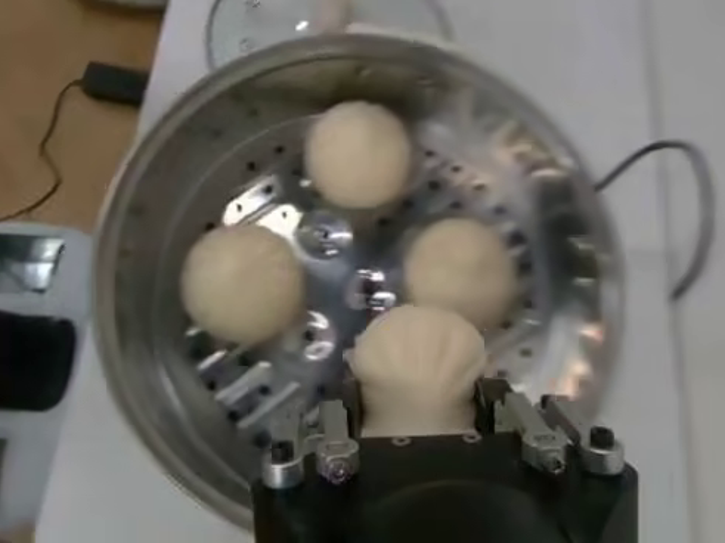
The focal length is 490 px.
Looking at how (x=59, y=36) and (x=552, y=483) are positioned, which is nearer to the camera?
(x=552, y=483)

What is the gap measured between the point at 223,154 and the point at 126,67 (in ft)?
4.252

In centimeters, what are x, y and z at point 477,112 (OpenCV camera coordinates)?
(7.5, -10.3, 31.3)

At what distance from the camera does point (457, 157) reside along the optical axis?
327 millimetres

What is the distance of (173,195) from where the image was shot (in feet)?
1.002

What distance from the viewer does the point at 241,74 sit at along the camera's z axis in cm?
30.0

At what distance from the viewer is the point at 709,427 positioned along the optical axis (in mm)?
482

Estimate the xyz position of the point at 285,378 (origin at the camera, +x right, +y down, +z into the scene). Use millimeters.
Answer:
(-46, 65, 298)

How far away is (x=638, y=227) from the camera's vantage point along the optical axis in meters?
0.555

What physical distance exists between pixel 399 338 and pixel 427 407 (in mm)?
35

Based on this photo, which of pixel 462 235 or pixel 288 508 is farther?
pixel 462 235

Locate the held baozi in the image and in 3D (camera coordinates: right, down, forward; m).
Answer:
[418,366], at (0.026, 0.044, 0.226)

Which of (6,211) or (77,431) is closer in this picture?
(77,431)

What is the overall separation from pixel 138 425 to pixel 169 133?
16.4 centimetres

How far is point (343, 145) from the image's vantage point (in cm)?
28.1

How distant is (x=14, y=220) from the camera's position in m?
1.276

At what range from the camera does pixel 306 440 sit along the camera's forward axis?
160 millimetres

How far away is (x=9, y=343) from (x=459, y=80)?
891 millimetres
